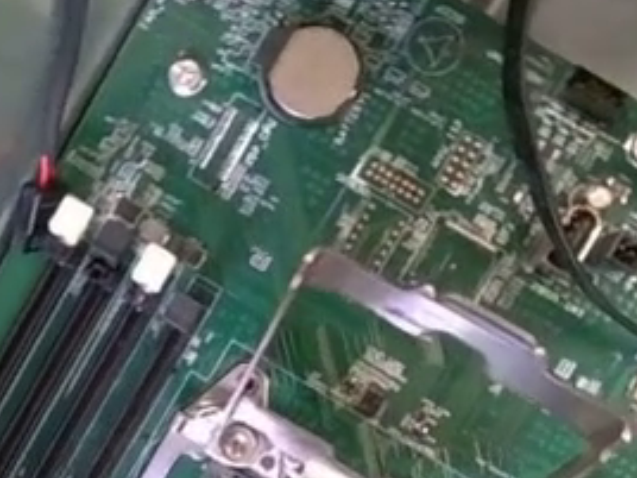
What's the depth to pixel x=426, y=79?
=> It's 0.220m away.
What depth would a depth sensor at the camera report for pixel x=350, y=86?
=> About 0.214m from the camera.
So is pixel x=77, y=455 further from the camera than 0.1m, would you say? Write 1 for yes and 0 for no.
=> 1
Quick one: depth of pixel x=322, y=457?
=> Looks like 0.199m.
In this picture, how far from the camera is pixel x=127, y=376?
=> Looks like 0.210m.
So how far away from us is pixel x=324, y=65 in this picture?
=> That's 0.214m.
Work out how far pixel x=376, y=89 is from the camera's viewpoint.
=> It's roughly 0.219m from the lens.
